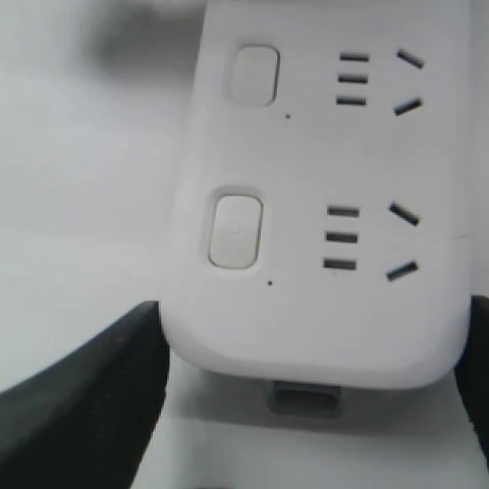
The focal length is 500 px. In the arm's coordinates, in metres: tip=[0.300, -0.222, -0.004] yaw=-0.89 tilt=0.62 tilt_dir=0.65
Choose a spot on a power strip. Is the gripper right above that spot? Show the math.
Power strip: pixel (318, 265)
Where the gripper would land: (315, 355)
Offset right in the image ≈ 0.000 m
Offset up in the image ≈ 0.018 m
Image right, in the arm's axes = (cos(yaw), sin(yaw)) = (cos(-0.89), sin(-0.89)) = (0.629, -0.777)
Image up, in the arm's axes = (-sin(yaw), cos(yaw)) = (0.777, 0.629)
Move = offset right × image right + offset up × image up = 0.000 × (0.629, -0.777) + 0.018 × (0.777, 0.629) = (0.014, 0.011) m
Goal = tip + move = (0.300, -0.222) + (0.014, 0.011) = (0.314, -0.211) m
Distance to move = √(0.014² + 0.011²) = 0.018 m
Lined up (within 0.02 m)? 0.018 < 0.02, so yes
